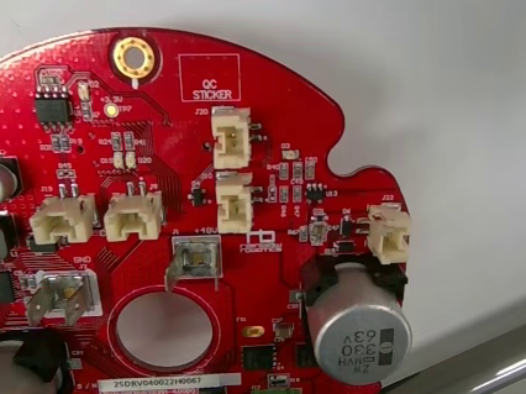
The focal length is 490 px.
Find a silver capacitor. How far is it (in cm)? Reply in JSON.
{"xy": [357, 330], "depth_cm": 8.4}
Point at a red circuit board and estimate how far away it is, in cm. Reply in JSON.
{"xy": [169, 121], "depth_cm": 8.0}
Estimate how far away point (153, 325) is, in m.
0.097
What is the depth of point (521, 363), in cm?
13.1
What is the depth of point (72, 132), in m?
0.079
